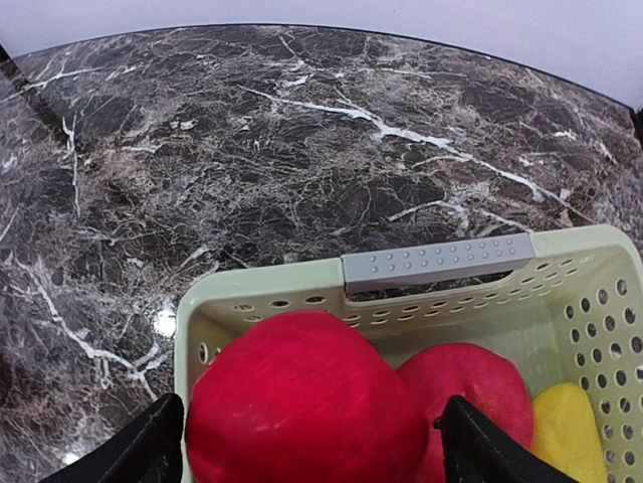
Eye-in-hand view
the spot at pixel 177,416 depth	8.9 centimeters.
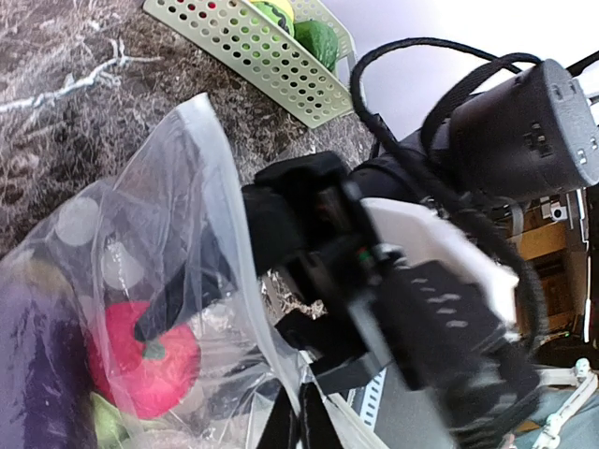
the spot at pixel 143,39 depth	25.3 centimeters.
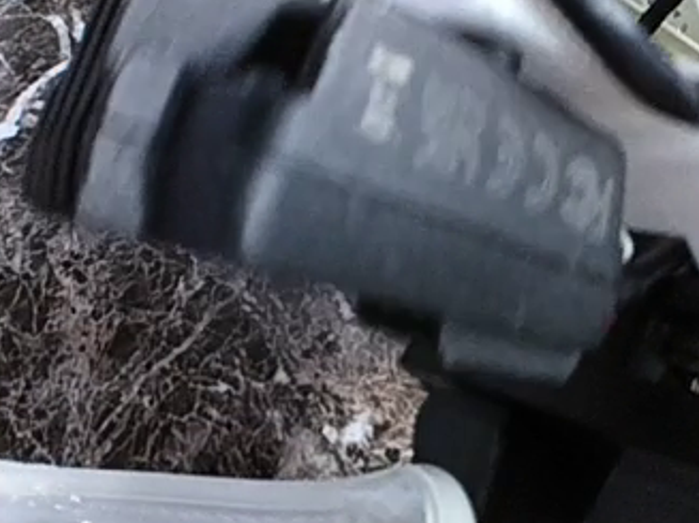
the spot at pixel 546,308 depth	6.6 centimeters.
